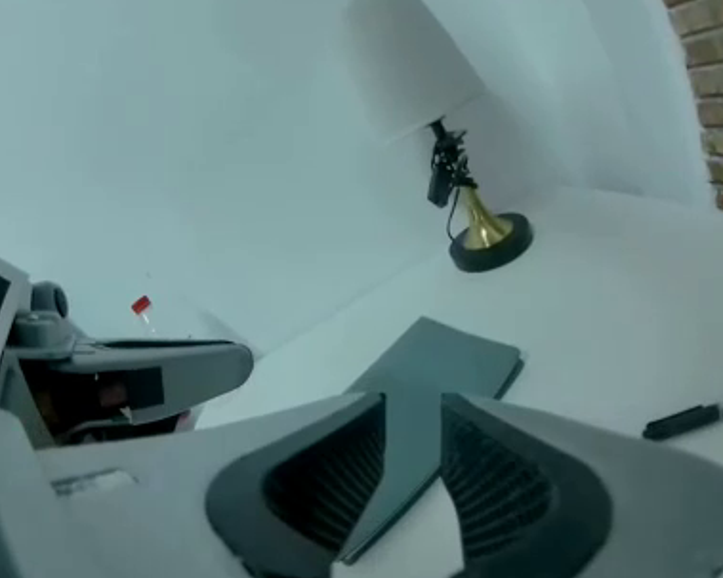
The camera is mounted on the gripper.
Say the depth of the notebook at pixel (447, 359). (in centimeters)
About 29.3 cm from the camera.

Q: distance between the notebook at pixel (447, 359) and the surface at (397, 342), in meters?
The distance is about 0.088 m.

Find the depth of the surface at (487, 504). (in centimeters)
7.7 cm or so.

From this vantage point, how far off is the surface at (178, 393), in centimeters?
The camera is 13.9 cm from the surface at (178, 393).

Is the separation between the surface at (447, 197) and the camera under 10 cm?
no

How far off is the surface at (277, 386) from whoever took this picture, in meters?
The surface at (277, 386) sits about 0.459 m away.

